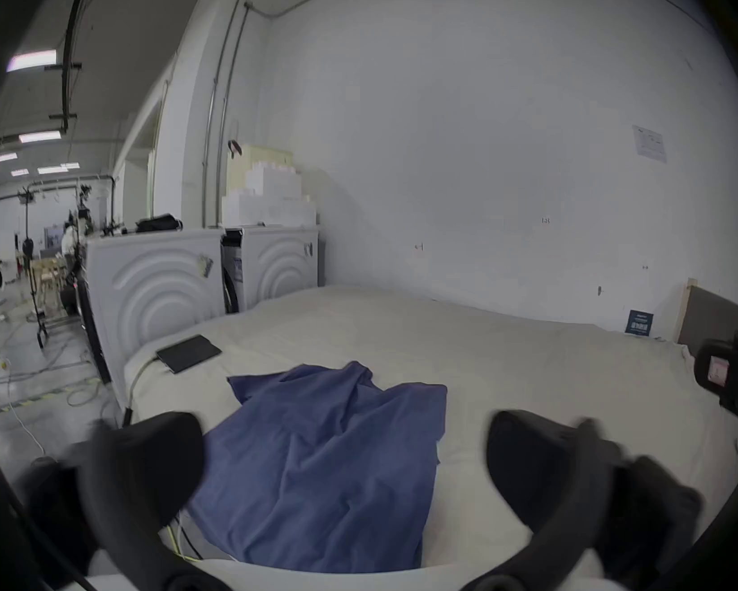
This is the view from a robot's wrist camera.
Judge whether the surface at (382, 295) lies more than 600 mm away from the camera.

Yes

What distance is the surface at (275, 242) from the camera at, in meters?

1.185 m

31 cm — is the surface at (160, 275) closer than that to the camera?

No

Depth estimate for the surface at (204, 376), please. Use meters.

0.504 m

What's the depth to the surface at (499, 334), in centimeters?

83.3 cm

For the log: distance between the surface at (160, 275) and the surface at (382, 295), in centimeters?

98.2 cm

